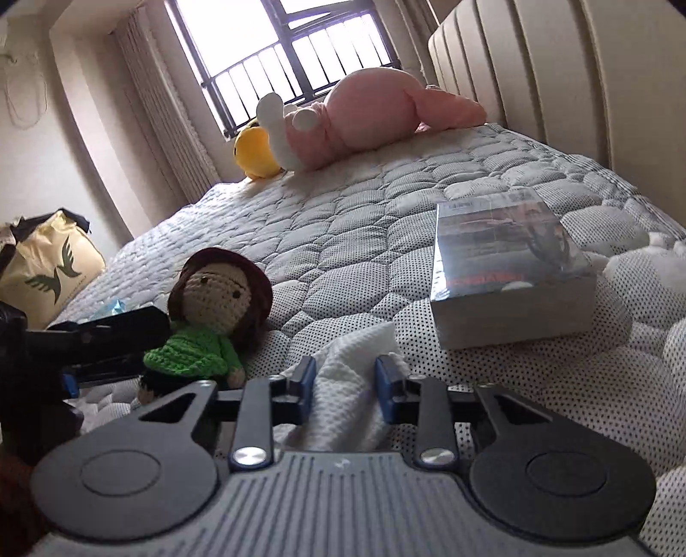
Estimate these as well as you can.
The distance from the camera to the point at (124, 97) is 173.3 centimeters.
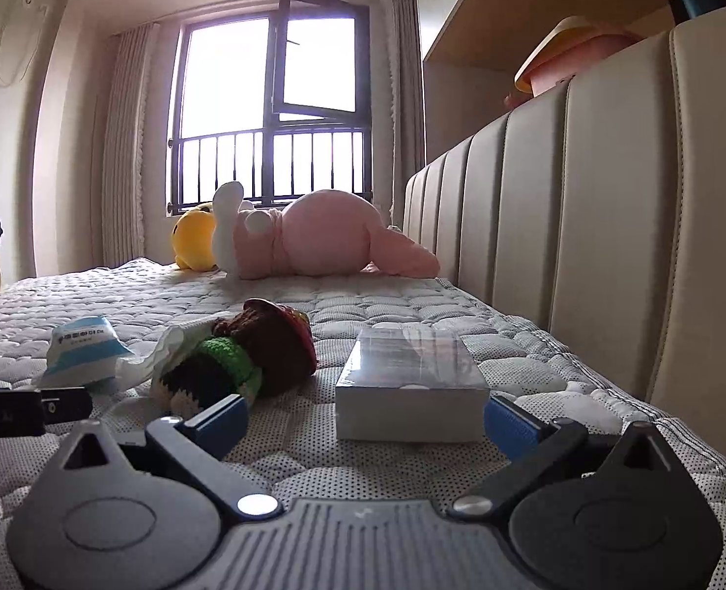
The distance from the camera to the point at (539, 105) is 42.1 centimeters.
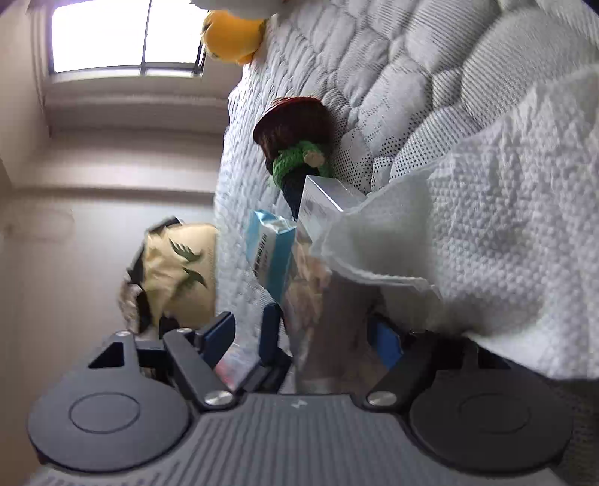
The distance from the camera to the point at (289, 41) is 39.6 centimeters.
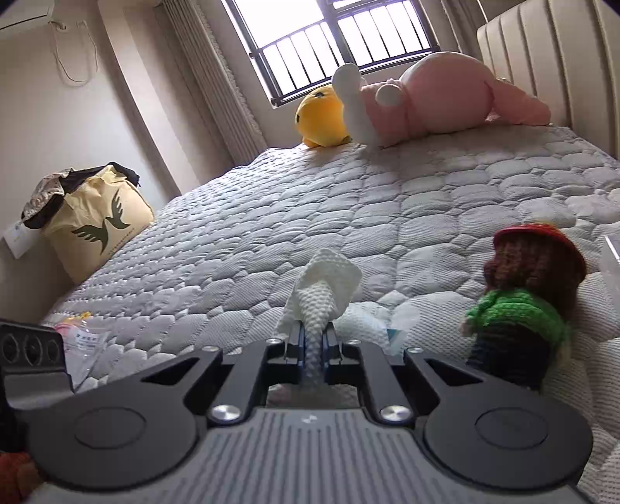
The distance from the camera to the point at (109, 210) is 102.5 centimeters.
